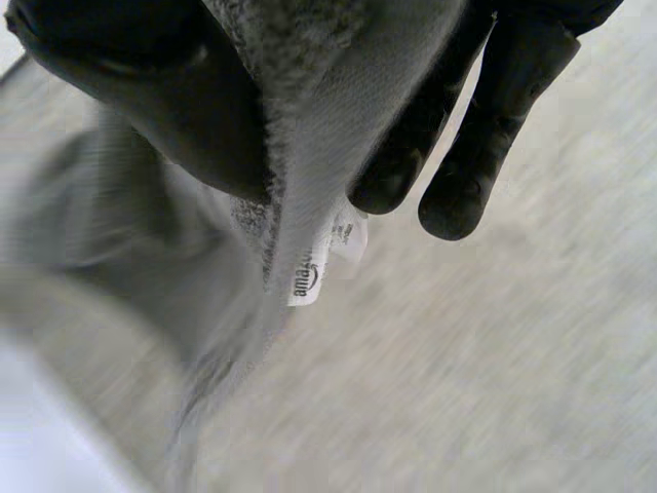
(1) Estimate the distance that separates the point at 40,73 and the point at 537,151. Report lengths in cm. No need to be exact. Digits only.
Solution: 86
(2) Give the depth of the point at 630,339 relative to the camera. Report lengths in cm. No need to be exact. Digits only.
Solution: 48
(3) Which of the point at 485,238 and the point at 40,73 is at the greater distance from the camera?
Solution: point at 40,73
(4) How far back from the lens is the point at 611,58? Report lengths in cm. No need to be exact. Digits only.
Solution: 58
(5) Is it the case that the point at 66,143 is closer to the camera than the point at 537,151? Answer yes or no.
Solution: no
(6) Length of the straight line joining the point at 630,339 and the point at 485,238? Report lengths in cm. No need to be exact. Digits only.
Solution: 21
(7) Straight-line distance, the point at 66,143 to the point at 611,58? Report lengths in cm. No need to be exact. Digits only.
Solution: 87
